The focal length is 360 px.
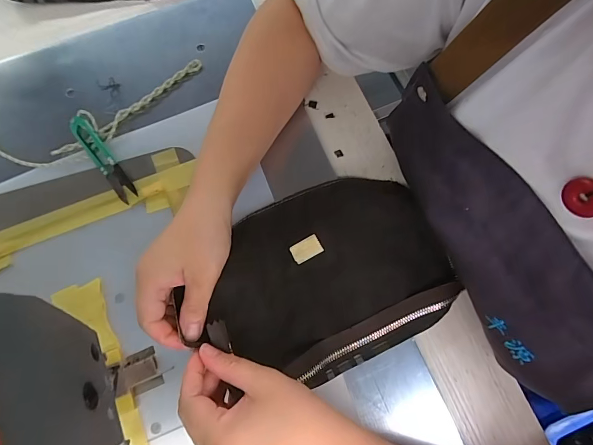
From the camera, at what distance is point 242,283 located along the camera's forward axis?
32.1 cm

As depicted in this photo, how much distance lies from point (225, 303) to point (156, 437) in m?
0.124

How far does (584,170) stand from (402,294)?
17.0 centimetres

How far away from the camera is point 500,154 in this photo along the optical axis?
0.243m

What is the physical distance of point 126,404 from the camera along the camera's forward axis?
305 millimetres

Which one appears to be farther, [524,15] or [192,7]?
[192,7]

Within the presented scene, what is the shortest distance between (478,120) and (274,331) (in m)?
0.228

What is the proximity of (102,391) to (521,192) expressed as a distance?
28.6cm

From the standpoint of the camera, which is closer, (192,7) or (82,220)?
(82,220)

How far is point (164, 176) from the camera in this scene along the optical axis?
1.182 feet

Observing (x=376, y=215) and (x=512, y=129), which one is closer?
(x=512, y=129)

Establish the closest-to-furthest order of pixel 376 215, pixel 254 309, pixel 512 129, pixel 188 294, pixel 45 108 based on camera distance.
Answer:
1. pixel 512 129
2. pixel 188 294
3. pixel 254 309
4. pixel 376 215
5. pixel 45 108

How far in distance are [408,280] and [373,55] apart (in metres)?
0.212

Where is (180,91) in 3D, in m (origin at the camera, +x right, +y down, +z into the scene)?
(-0.126, -0.142, 0.390)

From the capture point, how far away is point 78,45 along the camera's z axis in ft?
1.297

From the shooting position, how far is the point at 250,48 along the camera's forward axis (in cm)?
32.0

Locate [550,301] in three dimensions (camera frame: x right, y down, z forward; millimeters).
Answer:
(161, 50, 227)

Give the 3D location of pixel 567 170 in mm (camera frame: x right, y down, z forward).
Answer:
(164, -31, 217)

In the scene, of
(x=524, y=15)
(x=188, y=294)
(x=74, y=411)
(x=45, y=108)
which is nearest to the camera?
(x=74, y=411)

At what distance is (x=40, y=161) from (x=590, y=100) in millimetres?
461

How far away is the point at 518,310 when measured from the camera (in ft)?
0.808

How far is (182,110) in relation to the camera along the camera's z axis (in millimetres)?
382

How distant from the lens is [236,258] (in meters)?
0.327
